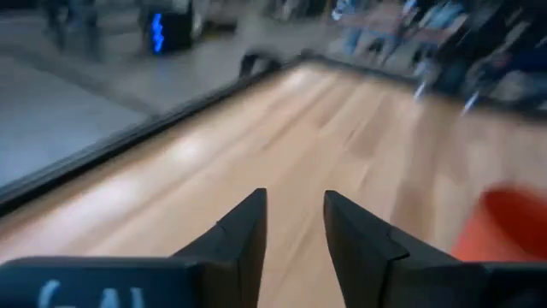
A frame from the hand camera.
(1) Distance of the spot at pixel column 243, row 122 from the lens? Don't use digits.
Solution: Four hundred sixty-seven millimetres.
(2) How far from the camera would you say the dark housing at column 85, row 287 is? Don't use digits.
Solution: Thirty-five millimetres.
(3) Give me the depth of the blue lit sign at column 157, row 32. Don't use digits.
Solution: Three thousand three hundred ten millimetres.
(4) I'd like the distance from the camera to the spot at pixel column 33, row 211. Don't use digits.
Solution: Two hundred seventy-nine millimetres.
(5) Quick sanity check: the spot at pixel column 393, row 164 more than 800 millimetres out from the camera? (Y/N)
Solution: N.
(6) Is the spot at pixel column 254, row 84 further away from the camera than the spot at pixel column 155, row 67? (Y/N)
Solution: N.
